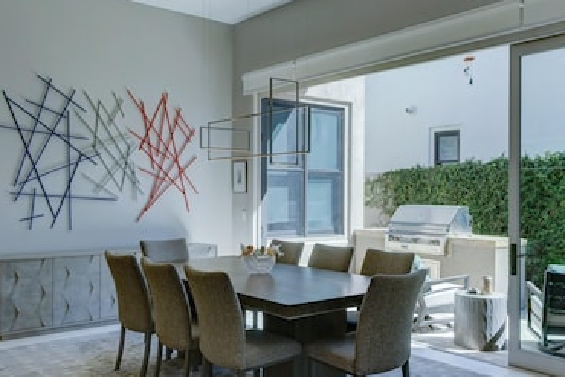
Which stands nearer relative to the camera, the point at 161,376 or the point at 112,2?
the point at 161,376

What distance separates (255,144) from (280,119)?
637 millimetres

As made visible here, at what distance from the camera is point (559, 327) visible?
393 cm

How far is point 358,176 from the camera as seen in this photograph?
8144 mm

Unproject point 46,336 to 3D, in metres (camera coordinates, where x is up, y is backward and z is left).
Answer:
(-1.37, -5.25, 2.18)

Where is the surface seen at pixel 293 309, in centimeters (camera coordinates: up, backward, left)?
(-65, -299, -7)

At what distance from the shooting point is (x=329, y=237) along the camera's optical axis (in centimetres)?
790

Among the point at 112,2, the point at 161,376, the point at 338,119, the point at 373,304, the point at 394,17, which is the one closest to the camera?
the point at 373,304

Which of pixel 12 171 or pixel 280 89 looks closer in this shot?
pixel 12 171

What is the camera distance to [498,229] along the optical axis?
6.93m

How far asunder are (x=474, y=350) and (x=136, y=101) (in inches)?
172

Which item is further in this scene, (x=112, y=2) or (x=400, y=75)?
(x=400, y=75)

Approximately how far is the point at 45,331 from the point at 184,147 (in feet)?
8.34

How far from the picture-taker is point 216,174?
276 inches

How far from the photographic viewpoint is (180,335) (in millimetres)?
3538

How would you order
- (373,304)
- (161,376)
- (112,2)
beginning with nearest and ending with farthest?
(373,304), (161,376), (112,2)

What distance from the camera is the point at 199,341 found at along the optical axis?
348cm

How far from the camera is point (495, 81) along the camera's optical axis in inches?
302

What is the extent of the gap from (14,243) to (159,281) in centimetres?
272

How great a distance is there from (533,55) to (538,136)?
0.61 metres

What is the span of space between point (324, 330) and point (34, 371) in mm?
2264

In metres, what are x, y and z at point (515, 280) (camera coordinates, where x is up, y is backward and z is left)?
(-0.70, -4.17, -1.79)

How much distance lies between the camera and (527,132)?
13.6ft
